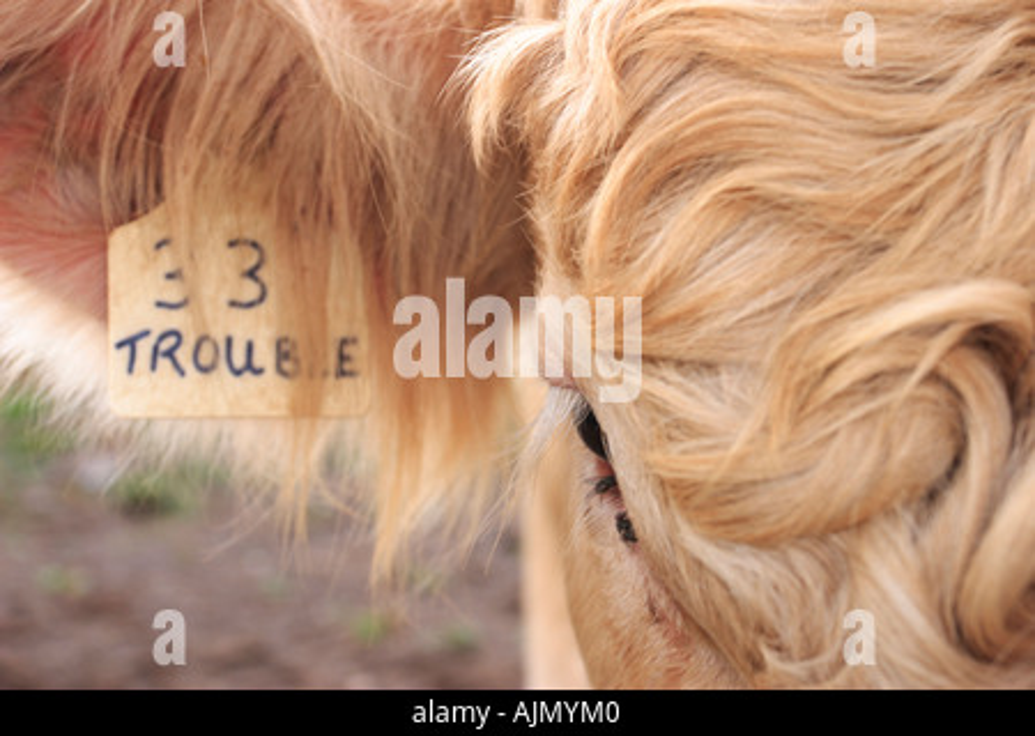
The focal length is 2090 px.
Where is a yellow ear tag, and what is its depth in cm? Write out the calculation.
Location: (226, 325)
Edges: (109, 300), (366, 355)
Apparent span = √((366 − 109)² + (355 − 300)²) = 263 px
Real span ≈ 5.8 cm
Distance from the camera = focal length × real span / apparent span = 2090 × 5.8 / 263 = 46.1 cm
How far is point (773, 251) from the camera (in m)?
0.379
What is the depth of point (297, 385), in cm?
47.0
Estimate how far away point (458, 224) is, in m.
0.474
